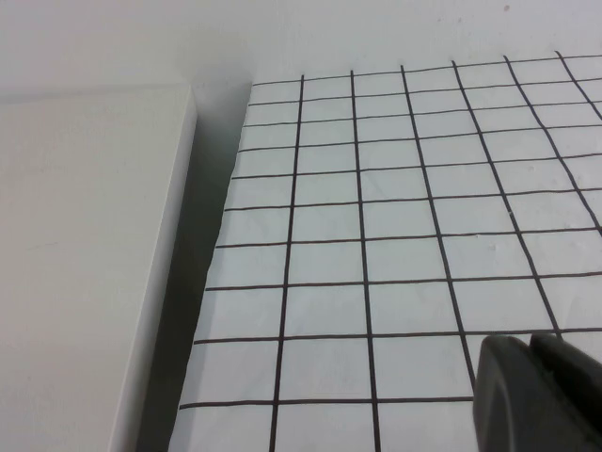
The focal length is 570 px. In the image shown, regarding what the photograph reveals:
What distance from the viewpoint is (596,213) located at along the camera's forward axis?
0.366 m

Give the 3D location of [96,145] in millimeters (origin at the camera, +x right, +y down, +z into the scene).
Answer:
(-174, -76, 496)

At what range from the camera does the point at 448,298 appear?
1.074 feet

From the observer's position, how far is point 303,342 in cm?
31.4

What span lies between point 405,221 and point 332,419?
0.151m

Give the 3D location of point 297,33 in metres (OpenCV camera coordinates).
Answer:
(0.000, -0.179, 0.510)

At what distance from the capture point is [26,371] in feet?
1.046

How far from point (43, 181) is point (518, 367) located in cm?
44.5

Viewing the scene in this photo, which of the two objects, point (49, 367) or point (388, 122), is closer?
point (49, 367)

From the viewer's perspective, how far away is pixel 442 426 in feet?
0.886

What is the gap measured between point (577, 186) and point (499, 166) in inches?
2.08

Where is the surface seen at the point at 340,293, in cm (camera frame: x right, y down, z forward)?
(2.5, 3.6, 33.9)

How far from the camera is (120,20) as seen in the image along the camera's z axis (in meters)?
0.505

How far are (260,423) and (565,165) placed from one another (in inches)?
10.91

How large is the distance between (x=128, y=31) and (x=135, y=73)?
4.1 cm

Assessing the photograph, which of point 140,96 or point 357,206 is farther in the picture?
point 140,96

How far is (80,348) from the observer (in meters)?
0.327

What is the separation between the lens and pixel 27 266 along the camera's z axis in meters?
0.386

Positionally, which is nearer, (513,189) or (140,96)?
(513,189)

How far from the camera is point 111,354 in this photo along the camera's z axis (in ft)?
1.054

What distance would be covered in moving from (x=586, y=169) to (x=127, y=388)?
0.330 metres
